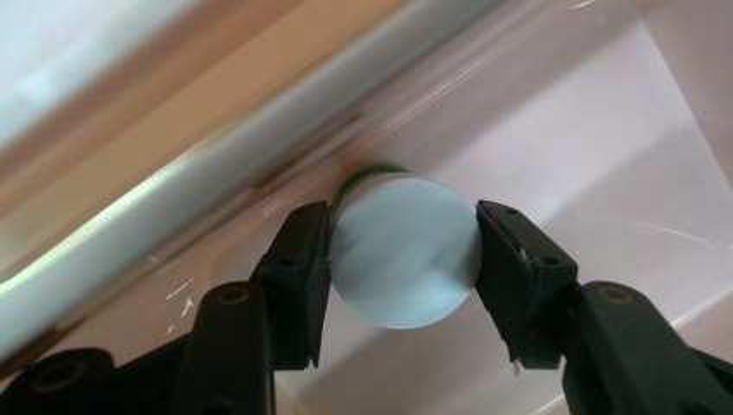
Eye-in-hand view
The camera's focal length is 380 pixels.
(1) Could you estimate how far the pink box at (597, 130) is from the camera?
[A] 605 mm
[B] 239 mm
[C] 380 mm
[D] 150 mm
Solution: D
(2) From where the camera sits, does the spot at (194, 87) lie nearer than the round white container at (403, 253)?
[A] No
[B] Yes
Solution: A
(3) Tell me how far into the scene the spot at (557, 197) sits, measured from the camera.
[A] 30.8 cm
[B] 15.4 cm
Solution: B
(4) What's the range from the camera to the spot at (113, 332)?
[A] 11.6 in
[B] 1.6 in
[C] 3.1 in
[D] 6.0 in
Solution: D
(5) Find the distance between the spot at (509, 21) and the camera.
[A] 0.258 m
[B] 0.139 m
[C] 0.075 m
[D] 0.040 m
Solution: B
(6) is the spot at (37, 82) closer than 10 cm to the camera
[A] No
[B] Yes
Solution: A
